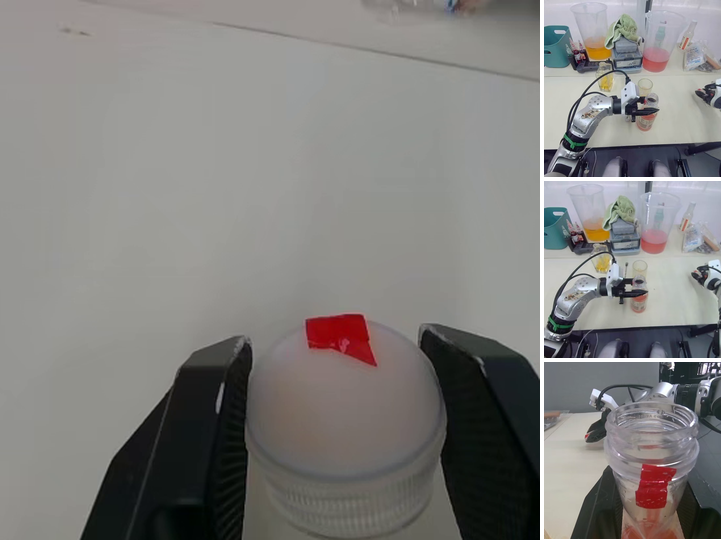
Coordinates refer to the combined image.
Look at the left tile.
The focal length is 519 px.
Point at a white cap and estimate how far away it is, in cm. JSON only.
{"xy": [344, 414], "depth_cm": 8.1}
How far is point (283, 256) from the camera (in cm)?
15.9
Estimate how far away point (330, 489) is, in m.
0.08
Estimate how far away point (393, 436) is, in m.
0.08
